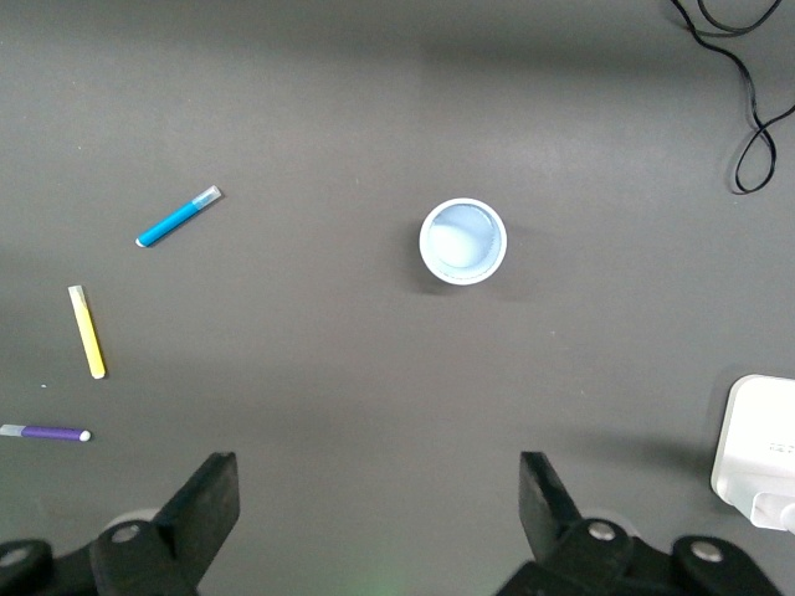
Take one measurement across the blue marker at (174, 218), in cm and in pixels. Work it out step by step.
Actual size ≈ 13.6 cm
Edges: (137, 245), (218, 189)
Apparent size = √((218 − 137)² + (245 − 189)²) = 98 px
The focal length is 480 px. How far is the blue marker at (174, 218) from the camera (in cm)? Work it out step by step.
Distance = focal length × actual size / apparent size = 480 × 13.6 / 98 = 66.6 cm
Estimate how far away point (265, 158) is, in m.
0.61
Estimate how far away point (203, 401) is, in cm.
66.9
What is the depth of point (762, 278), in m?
0.57
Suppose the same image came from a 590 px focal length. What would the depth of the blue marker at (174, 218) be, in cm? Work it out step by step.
Distance = focal length × actual size / apparent size = 590 × 13.6 / 98 = 81.9 cm
